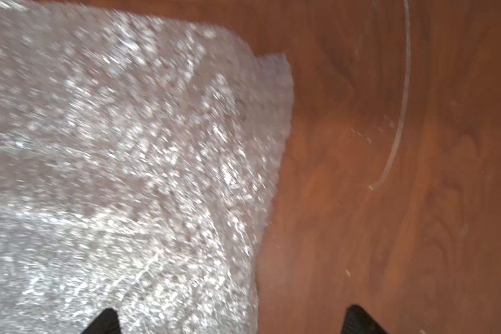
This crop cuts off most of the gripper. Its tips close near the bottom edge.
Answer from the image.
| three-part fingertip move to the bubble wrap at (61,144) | 0.109 m to the left, 0.017 m up, 0.101 m forward. |
